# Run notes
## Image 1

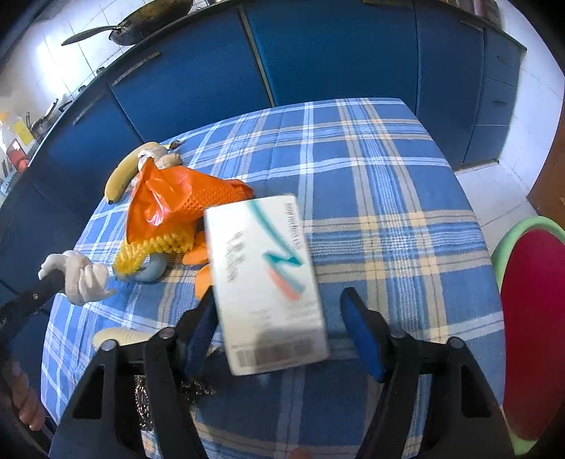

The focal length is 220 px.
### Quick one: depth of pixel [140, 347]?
Approximately 6.6 cm

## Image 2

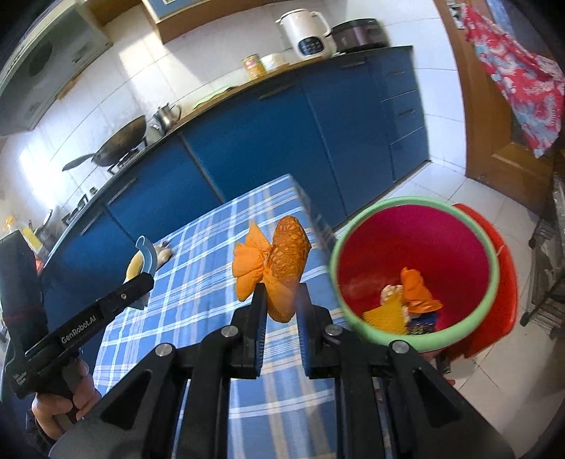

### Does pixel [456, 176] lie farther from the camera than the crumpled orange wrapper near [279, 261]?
Yes

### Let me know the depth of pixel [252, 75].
Approximately 70.8 cm

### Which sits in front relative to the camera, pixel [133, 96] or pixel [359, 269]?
Pixel [359, 269]

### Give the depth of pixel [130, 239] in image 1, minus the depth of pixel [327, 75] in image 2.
-53.8 cm

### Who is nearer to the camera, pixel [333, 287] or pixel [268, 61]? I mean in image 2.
Pixel [333, 287]

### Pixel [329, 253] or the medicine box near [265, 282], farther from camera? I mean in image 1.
Pixel [329, 253]

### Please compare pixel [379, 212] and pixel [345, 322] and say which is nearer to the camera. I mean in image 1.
Pixel [345, 322]

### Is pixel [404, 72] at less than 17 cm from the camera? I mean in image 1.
No

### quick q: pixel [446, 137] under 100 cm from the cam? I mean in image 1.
Yes

